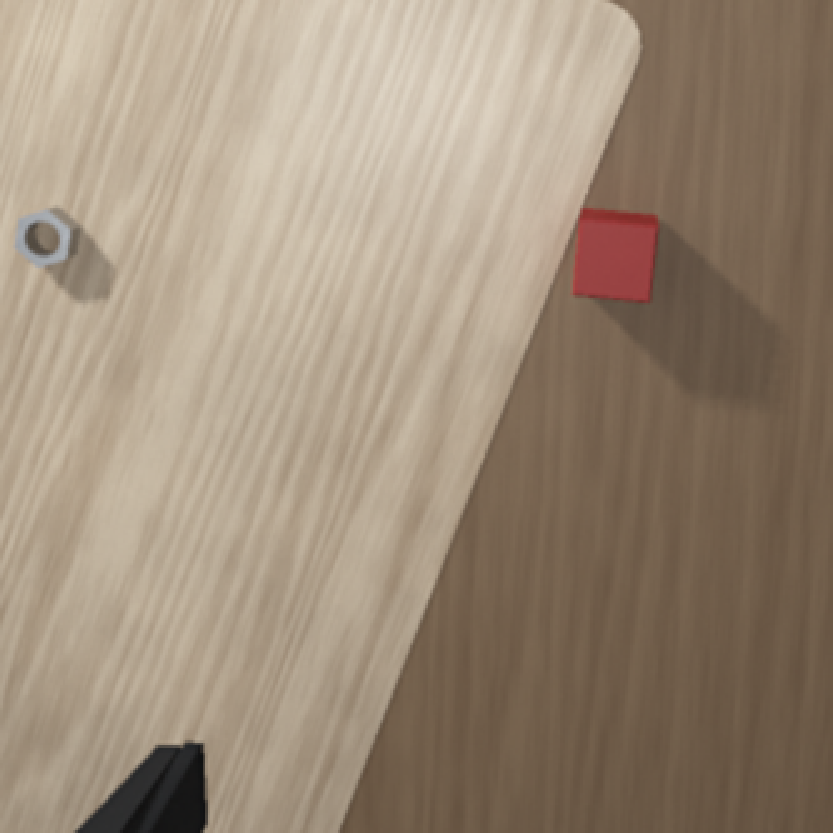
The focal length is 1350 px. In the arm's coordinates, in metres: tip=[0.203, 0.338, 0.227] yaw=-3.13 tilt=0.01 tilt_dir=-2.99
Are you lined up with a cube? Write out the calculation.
Cube: at (616, 256)
Going straight down, the gripper lands at: (615, 259)
Gap right in the picture ≈ 0.001 m
Gap up in the picture ≈ 0.001 m
Picture right, in the arm's axes = (cos(yaw), sin(yaw)) = (cos(-3.13), sin(-3.13)) = (-1.000, -0.012)
Picture up, in the arm's axes = (-sin(yaw), cos(yaw)) = (0.012, -1.000)
Move = gap right × picture right + gap up × picture up = 0.001 × (-1.000, -0.012) + 0.001 × (0.012, -1.000) = (-0.001, -0.001) m
Target = tip + move = (0.203, 0.338) + (-0.001, -0.001) = (0.202, 0.337) m
Distance to move = √((-0.001)² + (-0.001)²) = 0.001 m
Lined up (within 0.02 m)? 0.001 < 0.02, so yes
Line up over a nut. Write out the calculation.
Nut: at (31, 243)
Going straight down, the gripper lands at: (615, 259)
Gap right in the picture ≈ -0.178 m
Gap up in the picture ≈ 0.000 m
Picture right, in the arm's axes = (cos(yaw), sin(yaw)) = (cos(-3.13), sin(-3.13)) = (-1.000, -0.012)
Picture up, in the arm's axes = (-sin(yaw), cos(yaw)) = (0.012, -1.000)
Move = gap right × picture right + gap up × picture up = -0.178 × (-1.000, -0.012) + 0.000 × (0.012, -1.000) = (0.178, 0.002) m
Target = tip + move = (0.203, 0.338) + (0.178, 0.002) = (0.381, 0.340) m
Distance to move = √(0.178² + 0.002²) = 0.178 m
Lined up already (within 0.02 m)? 0.178 ≥ 0.02, so no
